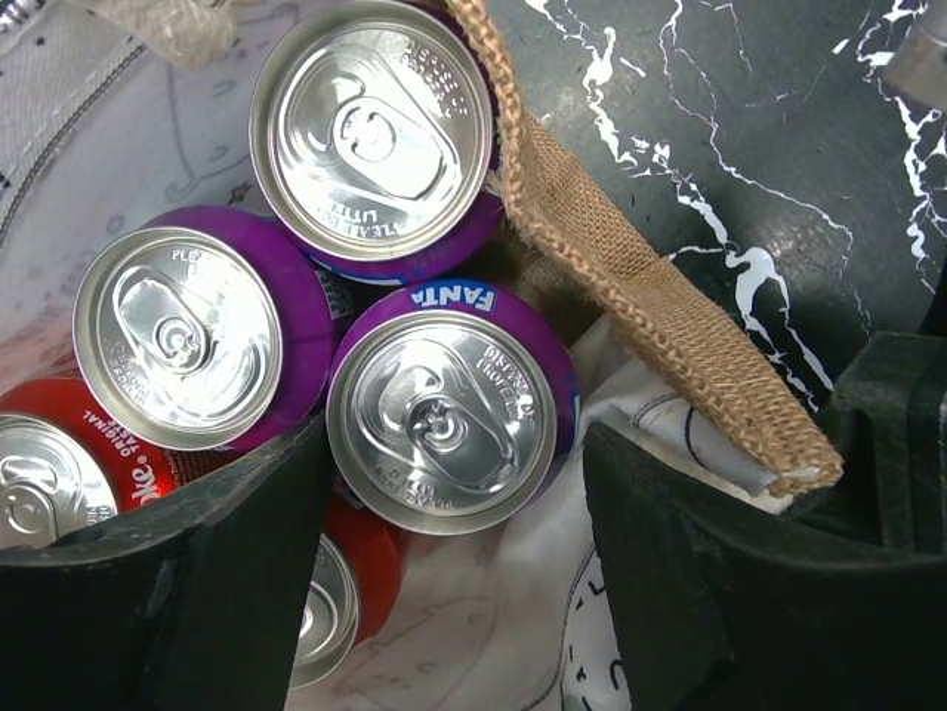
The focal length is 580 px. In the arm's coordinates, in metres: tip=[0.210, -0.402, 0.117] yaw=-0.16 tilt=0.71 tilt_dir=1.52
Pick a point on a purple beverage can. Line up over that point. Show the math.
Purple beverage can: pixel (452, 408)
Where the gripper would land: (455, 433)
Gap right in the image ≈ 0.001 m
Gap up in the image ≈ 0.011 m
Image right, in the arm's axes = (cos(yaw), sin(yaw)) = (cos(-0.16), sin(-0.16)) = (0.987, -0.159)
Image up, in the arm's axes = (-sin(yaw), cos(yaw)) = (0.159, 0.987)
Move = gap right × image right + gap up × image up = 0.001 × (0.987, -0.159) + 0.011 × (0.159, 0.987) = (0.003, 0.011) m
Goal = tip + move = (0.210, -0.402) + (0.003, 0.011) = (0.213, -0.391) m
Length of the move = √(0.003² + 0.011²) = 0.011 m
Lined up before the move (within 0.02 m)? 0.011 < 0.02, so yes
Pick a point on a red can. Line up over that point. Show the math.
Red can: pixel (74, 470)
Where the gripper would land: (455, 433)
Gap right in the image ≈ -0.097 m
Gap up in the image ≈ -0.009 m
Image right, in the arm's axes = (cos(yaw), sin(yaw)) = (cos(-0.16), sin(-0.16)) = (0.987, -0.159)
Image up, in the arm's axes = (-sin(yaw), cos(yaw)) = (0.159, 0.987)
Move = gap right × image right + gap up × image up = -0.097 × (0.987, -0.159) + (-0.009) × (0.159, 0.987) = (-0.097, 0.007) m
Goal = tip + move = (0.210, -0.402) + (-0.097, 0.007) = (0.113, -0.395) m
Length of the move = √((-0.097)² + 0.007²) = 0.097 m
Lined up before the move (within 0.02 m)? 0.097 ≥ 0.02, so no
